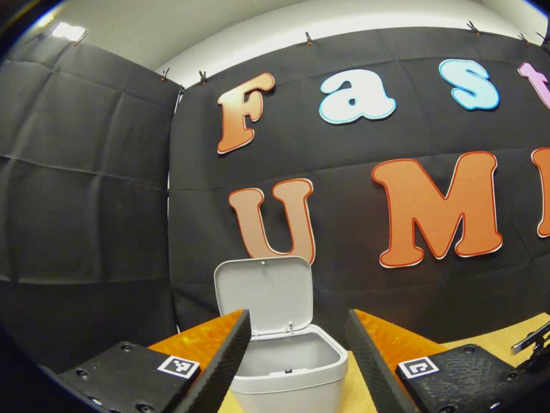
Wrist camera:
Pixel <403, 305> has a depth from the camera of 53.9 cm.
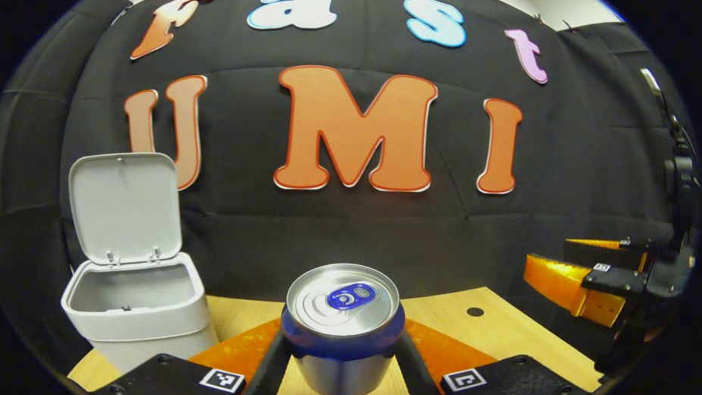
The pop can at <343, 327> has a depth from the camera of 9.3 cm.
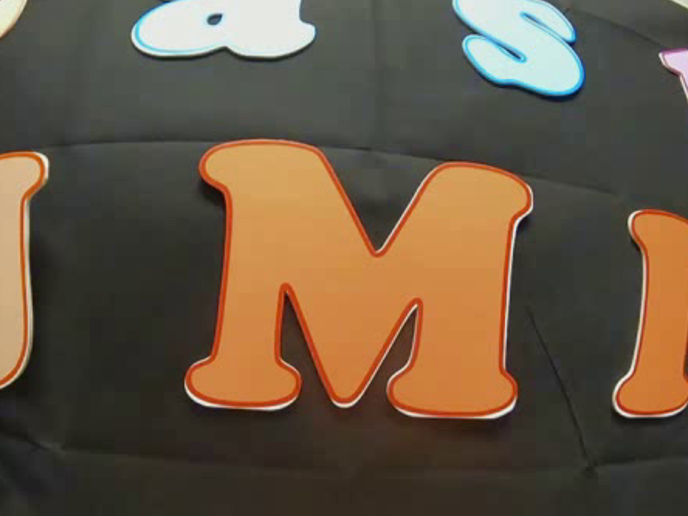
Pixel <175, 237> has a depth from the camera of 51.5 cm.
